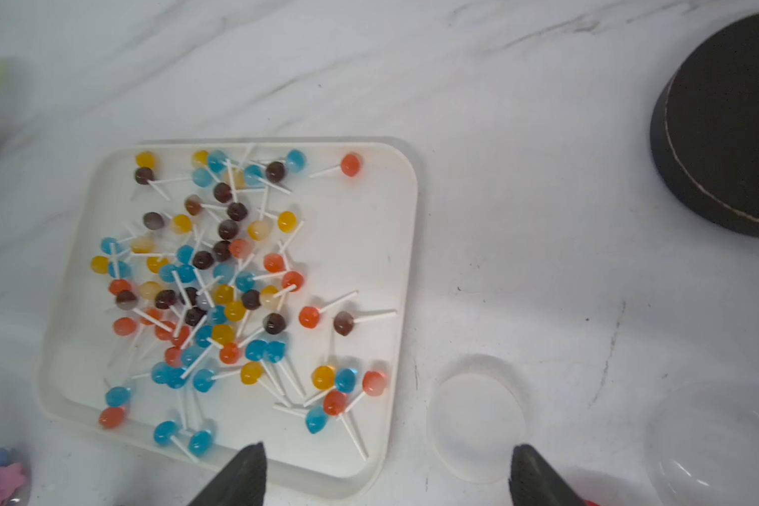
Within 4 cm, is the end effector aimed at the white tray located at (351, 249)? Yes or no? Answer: Yes.
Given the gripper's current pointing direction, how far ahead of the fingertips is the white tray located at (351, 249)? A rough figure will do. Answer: 16 cm.
